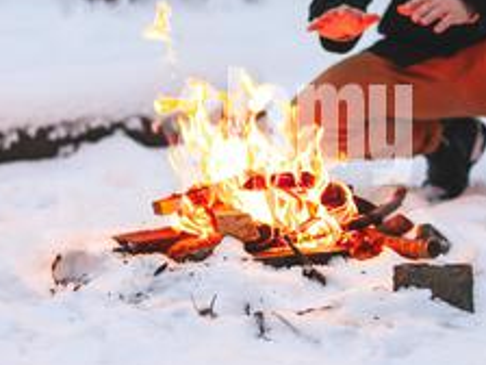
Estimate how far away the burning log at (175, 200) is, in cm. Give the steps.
Opposite edges: (151, 206), (214, 196)
Actual size: about 19.9 cm
Size in pixels = sqrt((214 - 151)^2 + (206 - 196)^2) = 64 px
Focal length: about 1110 px
Distance from the camera = focal length * actual size / size in pixels = 1110 * 19.9 / 64 = 345.1 cm
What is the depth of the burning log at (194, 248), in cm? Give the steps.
Opposite edges: (167, 249), (216, 247)
Actual size: about 14.3 cm
Size in pixels = sqrt((216 - 167)^2 + (249 - 247)^2) = 49 px
Distance from the camera = focal length * actual size / size in pixels = 1110 * 14.3 / 49 = 323.9 cm
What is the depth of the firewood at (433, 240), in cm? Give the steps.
Opposite edges: (420, 223), (446, 253)
Actual size: about 11.9 cm
Size in pixels = sqrt((446 - 420)^2 + (253 - 223)^2) = 40 px
Distance from the camera = focal length * actual size / size in pixels = 1110 * 11.9 / 40 = 330.2 cm
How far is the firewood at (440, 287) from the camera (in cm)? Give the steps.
Opposite edges: (392, 286), (474, 288)
Actual size: about 22.0 cm
Size in pixels = sqrt((474 - 392)^2 + (288 - 286)^2) = 82 px
Distance from the camera = focal length * actual size / size in pixels = 1110 * 22.0 / 82 = 297.8 cm
